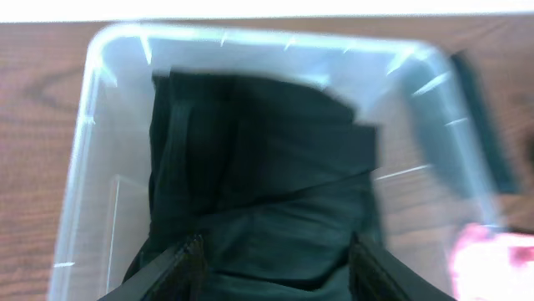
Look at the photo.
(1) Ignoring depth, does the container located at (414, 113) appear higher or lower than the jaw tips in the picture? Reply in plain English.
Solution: In the picture, the container located at (414, 113) appears higher than the jaw tips.
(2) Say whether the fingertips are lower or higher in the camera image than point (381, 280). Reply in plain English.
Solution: The fingertips are higher in the camera image.
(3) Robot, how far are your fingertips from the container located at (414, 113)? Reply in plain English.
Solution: The container located at (414, 113) is located 34.7 cm from the end effector's fingertips.
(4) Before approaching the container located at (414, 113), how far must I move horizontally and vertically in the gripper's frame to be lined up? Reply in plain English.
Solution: The sideways and vertical offset from the gripper's axis to the container located at (414, 113) is 19.8 cm to the right and 4.4 cm down.
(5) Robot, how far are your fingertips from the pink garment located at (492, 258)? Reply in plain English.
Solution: The pink garment located at (492, 258) is located 35.0 cm from the end effector's fingertips.
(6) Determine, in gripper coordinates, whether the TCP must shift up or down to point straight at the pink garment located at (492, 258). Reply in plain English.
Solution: For pointing at the pink garment located at (492, 258), the required vertical shift in the gripper's frame is down.
